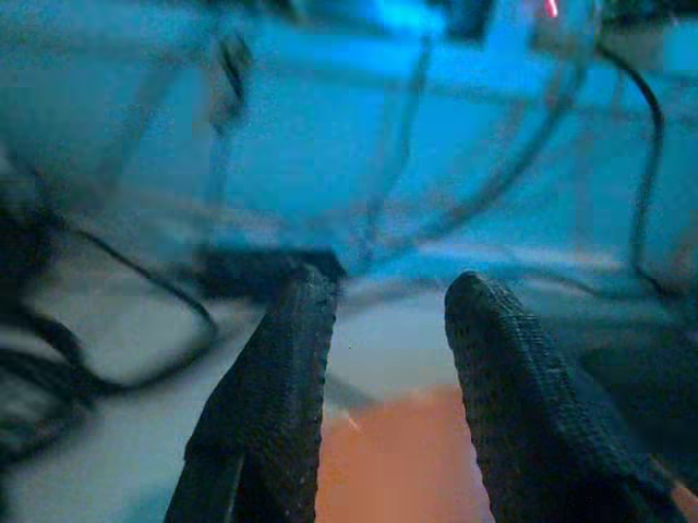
**Question:** Compared with the spot at pixel x=405, y=242, is the spot at pixel x=542, y=382 farther from the camera?
**Answer:** no

**Question:** Quick one: depth of the spot at pixel x=579, y=260?
**Answer:** From the lens, the spot at pixel x=579, y=260 is about 18.6 inches away.

**Question:** which one is more distant the spot at pixel x=67, y=252 or the spot at pixel x=254, y=62
**Answer:** Between the spot at pixel x=254, y=62 and the spot at pixel x=67, y=252, the one that lies farther from the camera is the spot at pixel x=67, y=252.

**Question:** How far away from the viewer does the spot at pixel x=498, y=55 sit?
**Answer:** The depth at the spot at pixel x=498, y=55 is 14.1 inches.

**Question:** In this picture, how far from the camera is the spot at pixel x=510, y=68?
**Answer:** Relative to the camera, the spot at pixel x=510, y=68 sits at a depth of 14.3 inches.

**Question:** For the log: distance between the spot at pixel x=579, y=260 and the spot at pixel x=498, y=55?
**Answer:** The Euclidean distance from the spot at pixel x=579, y=260 to the spot at pixel x=498, y=55 measures 9.4 inches.

**Question:** How far is the spot at pixel x=510, y=68 away from the spot at pixel x=67, y=252?
**Answer:** Straight-line distance, the spot at pixel x=510, y=68 to the spot at pixel x=67, y=252: 16.6 inches.

